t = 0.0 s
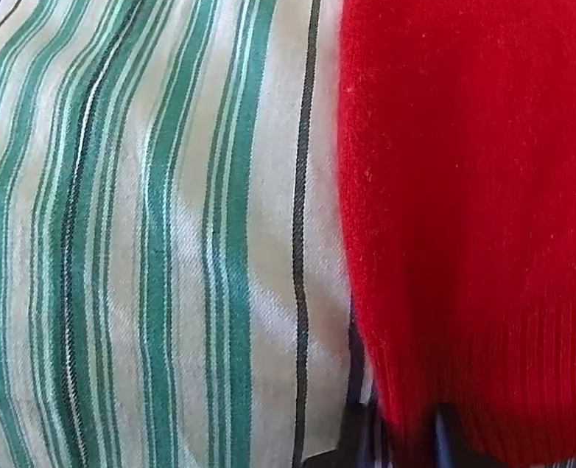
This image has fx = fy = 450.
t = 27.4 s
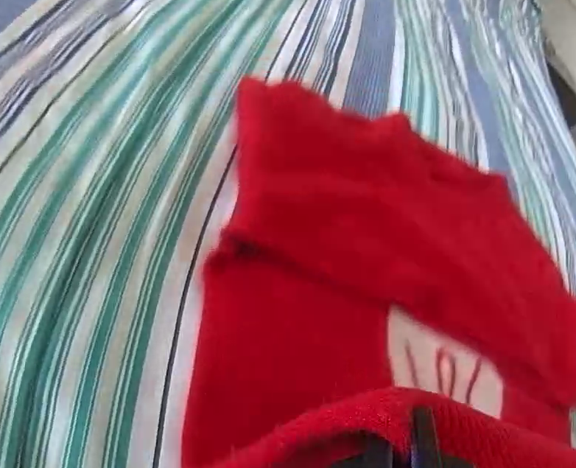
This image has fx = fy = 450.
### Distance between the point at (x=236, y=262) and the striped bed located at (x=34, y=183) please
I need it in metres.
0.120m.

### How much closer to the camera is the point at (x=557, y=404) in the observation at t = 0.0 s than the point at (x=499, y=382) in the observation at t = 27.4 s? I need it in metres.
0.211m.

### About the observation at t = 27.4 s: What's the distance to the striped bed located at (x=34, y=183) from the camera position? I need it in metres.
0.210m.

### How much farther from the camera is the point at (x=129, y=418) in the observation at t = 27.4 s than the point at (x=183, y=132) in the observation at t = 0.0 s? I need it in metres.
0.066m.

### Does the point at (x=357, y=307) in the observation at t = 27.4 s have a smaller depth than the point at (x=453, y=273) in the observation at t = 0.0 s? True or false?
False.

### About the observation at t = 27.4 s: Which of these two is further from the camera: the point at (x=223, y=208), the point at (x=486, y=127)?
The point at (x=486, y=127).

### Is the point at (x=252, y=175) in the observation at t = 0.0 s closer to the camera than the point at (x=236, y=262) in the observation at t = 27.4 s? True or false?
True.

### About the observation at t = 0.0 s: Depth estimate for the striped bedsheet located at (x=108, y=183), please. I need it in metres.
0.113m.

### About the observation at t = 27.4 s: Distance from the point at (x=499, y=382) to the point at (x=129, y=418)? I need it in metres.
0.266m.

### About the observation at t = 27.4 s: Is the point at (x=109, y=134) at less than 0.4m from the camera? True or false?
True.

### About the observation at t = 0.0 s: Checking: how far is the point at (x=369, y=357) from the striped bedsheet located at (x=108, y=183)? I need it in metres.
0.079m.

